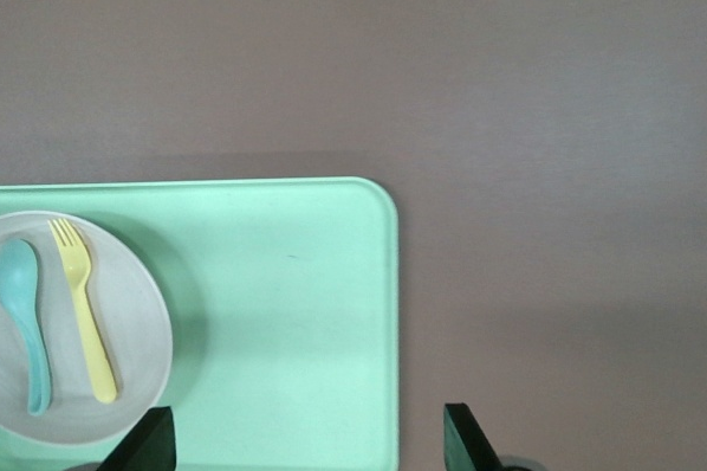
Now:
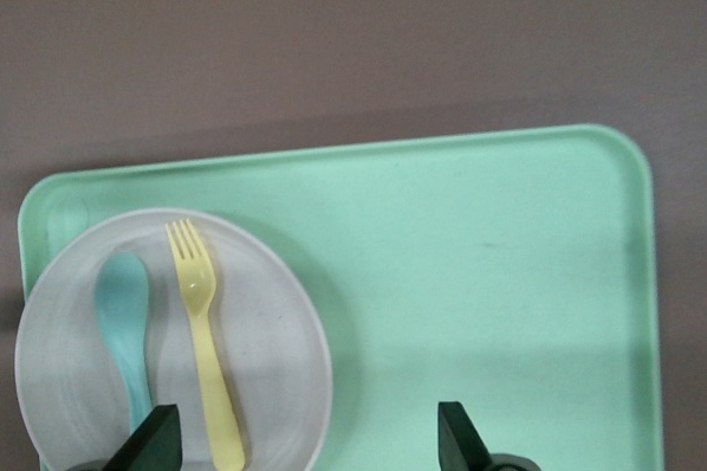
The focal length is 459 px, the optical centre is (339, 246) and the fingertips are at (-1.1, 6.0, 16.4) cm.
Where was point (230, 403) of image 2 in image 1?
[104, 353]
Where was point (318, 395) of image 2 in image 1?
[165, 348]
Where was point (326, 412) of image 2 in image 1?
[169, 359]
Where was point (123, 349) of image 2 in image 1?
[20, 313]
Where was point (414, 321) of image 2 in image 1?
[241, 300]
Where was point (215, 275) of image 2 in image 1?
[90, 259]
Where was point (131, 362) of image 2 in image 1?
[27, 323]
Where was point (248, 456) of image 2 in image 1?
[119, 388]
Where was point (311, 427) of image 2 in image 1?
[161, 369]
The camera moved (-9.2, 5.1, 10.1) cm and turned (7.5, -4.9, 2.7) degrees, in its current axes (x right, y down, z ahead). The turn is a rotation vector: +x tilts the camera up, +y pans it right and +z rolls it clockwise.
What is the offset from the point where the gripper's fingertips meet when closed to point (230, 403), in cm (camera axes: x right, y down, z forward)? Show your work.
Match in image 1: (104, 353)
Lens distortion: small
With the camera's turn undone = (104, 353) rotated by (-7.5, 4.9, -2.7) degrees = (150, 423)
Disparity in x = 150 - 230 = -80 px
Pixels from centre = 150 - 339 = -189 px
Depth = (focal length × move right - pixels from centre × move ahead) / disparity = (459 × (-9.2) - (-189) × 10.1) / (-80) = (-4222.8 - (-1908.9)) / (-80) = -2313.9 / (-80) = 28.9 cm
Right of the camera = (x - centre x) × depth / focal length = (230 - 339) × 28.9 / 459 = -6.9 cm
Down from the camera = (y - centre y) × depth / focal length = (403 - 246) × 28.9 / 459 = 9.9 cm
From the fingertips = (right, down, depth) - fingertips = (-6.9, 9.9, 28.9) - (-1.1, 6.0, 16.4) = (-5.8, 3.9, 12.5) cm
Would closing now pinch that exact spot? no
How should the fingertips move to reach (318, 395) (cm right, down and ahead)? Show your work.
Match in image 1: (165, 348)
Lens distortion: small
With the camera's turn undone = (165, 348) rotated by (-7.5, 4.9, -2.7) degrees = (209, 417)
Disparity in x = 209 - 318 = -109 px
Pixels from centre = 209 - 339 = -130 px
Depth = (focal length × move right - pixels from centre × move ahead) / disparity = (459 × (-9.2) - (-130) × 10.1) / (-109) = (-4222.8 - (-1313)) / (-109) = -2909.8 / (-109) = 26.7 cm
Right of the camera = (x - centre x) × depth / focal length = (318 - 339) × 26.7 / 459 = -1.2 cm
Down from the camera = (y - centre y) × depth / focal length = (395 - 246) × 26.7 / 459 = 8.7 cm
From the fingertips = (right, down, depth) - fingertips = (-1.2, 8.7, 26.7) - (-1.1, 6.0, 16.4) = (-0.1, 2.7, 10.3) cm
Would closing now pinch that exact spot? no
